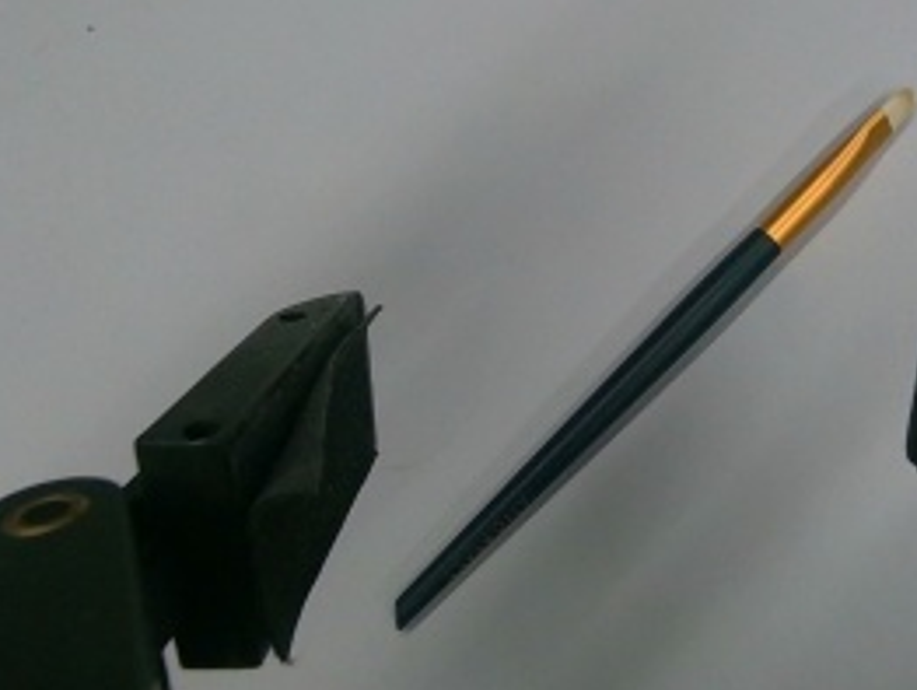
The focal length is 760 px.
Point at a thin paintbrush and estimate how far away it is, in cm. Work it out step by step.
Position in the image: (645, 366)
Edge pixels: (399, 623), (911, 91)
Apparent size = sqrt((911 - 399)^2 + (623 - 91)^2) = 738 px
Physical size ≈ 15.3 cm
Distance = focal length * physical size / apparent size = 760 * 15.3 / 738 = 15.8 cm
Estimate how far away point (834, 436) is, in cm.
15.3
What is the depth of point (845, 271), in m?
0.158
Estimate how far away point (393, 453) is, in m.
0.163
